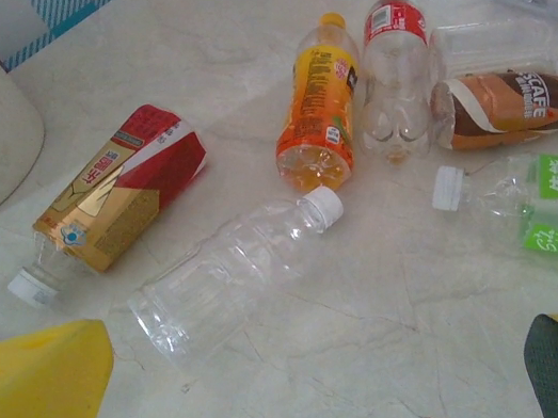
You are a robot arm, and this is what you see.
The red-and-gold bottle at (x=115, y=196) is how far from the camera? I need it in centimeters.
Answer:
32.5 cm
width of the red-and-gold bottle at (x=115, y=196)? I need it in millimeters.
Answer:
68 mm
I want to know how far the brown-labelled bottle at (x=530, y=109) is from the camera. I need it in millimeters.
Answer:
318 mm
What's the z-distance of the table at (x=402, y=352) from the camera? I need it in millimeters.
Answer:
276 mm
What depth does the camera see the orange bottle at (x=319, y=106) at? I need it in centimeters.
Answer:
34.1 cm
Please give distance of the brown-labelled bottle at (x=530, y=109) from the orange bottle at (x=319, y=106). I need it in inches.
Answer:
6.4 in
